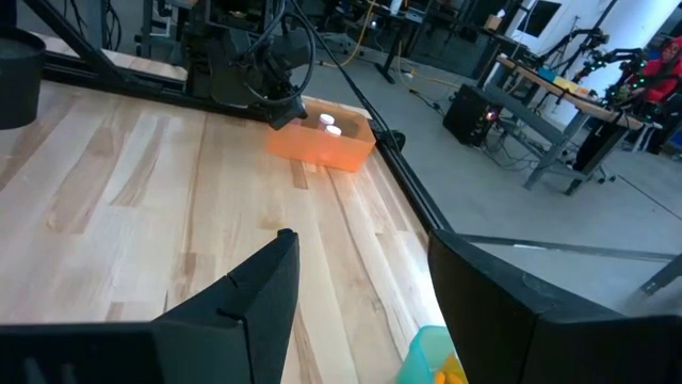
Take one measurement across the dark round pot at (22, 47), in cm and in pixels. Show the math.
Actual size ≈ 12.0 cm
Opposite edges: (22, 31), (22, 125)
Size in pixels = 125 - 31 = 94 px
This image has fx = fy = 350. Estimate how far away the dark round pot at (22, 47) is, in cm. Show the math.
Depth = focal length × actual size / size in pixels = 350 × 12.0 / 94 = 44.7 cm
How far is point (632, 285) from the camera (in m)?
2.313
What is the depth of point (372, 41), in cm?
473.9
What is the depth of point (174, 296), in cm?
32.8
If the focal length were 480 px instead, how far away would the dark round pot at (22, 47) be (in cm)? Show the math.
Depth = focal length × actual size / size in pixels = 480 × 12.0 / 94 = 61.3 cm
